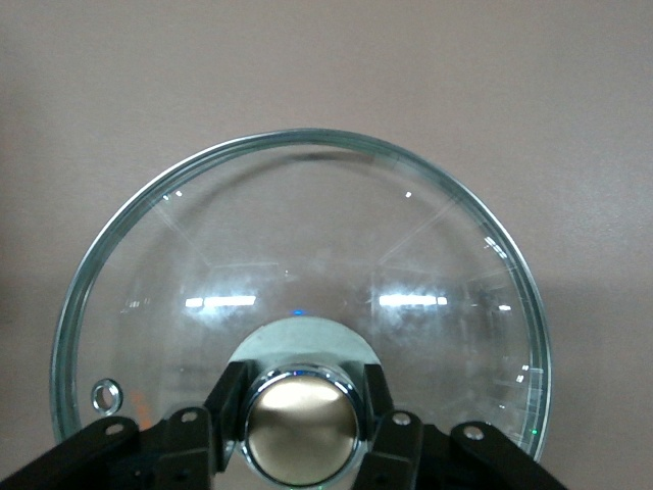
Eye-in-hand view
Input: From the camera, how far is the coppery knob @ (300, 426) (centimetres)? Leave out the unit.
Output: 13.3
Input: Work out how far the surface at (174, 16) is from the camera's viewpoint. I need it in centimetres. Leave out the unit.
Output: 22.6
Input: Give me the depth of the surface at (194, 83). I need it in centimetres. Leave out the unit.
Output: 22.5
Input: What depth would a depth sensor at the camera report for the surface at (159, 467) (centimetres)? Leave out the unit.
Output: 8.7
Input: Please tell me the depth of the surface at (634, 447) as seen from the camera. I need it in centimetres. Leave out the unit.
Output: 21.6
